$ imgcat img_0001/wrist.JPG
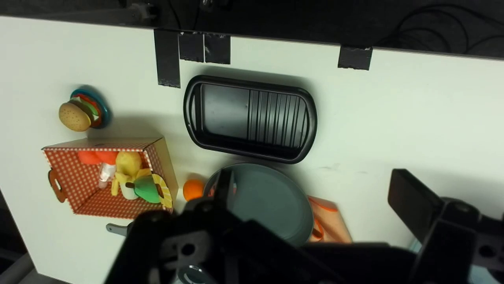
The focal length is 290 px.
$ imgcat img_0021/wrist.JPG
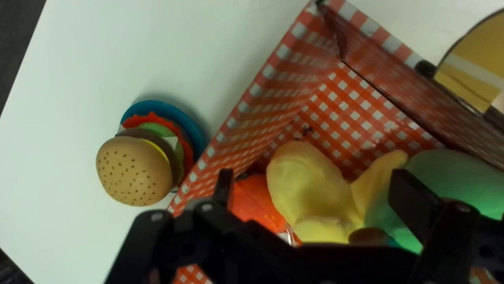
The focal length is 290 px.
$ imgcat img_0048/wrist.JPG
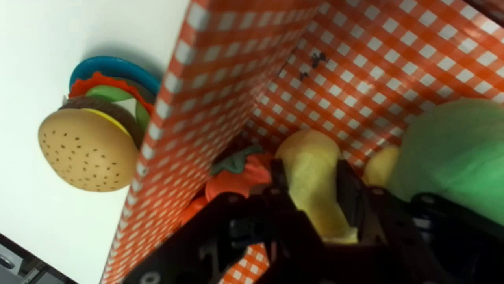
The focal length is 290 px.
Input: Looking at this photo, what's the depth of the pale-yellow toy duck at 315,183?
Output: It's 15.4 cm away.
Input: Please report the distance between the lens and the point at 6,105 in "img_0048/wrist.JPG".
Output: It's roughly 28.2 cm from the lens.
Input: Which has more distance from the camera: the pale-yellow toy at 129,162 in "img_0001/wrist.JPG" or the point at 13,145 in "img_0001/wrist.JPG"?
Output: The point at 13,145 in "img_0001/wrist.JPG" is the more distant one.
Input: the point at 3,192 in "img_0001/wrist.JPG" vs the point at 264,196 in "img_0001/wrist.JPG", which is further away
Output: The point at 3,192 in "img_0001/wrist.JPG" lies farther out.
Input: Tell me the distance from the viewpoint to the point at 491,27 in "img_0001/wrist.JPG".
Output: It's 107.9 cm away.
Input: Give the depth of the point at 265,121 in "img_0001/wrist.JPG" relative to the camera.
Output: 56.2 cm.
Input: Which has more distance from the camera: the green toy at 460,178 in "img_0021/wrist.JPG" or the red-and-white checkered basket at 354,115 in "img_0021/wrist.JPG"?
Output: That's the red-and-white checkered basket.
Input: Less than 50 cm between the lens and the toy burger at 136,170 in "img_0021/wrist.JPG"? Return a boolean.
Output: True
